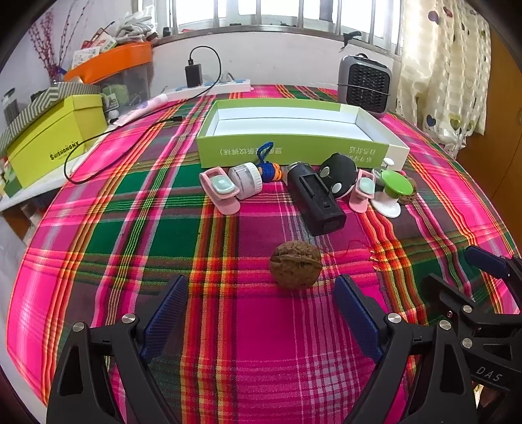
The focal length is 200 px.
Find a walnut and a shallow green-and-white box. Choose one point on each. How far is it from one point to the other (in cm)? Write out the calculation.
Walnut: pixel (296, 265), depth ≈ 10.3 cm
Shallow green-and-white box: pixel (294, 116), depth ≈ 29.1 cm
Difference across the image ≈ 19.6 cm
Depth difference = 29.1 − 10.3 = 18.8 cm
Distance = √(difference across the image² + depth difference²) = √(19.6² + 18.8²) = 27.2 cm
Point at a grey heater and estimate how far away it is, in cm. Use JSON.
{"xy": [363, 86], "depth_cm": 29.5}
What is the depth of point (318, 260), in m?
0.108
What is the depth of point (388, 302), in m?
0.105
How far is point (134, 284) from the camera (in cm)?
11.4
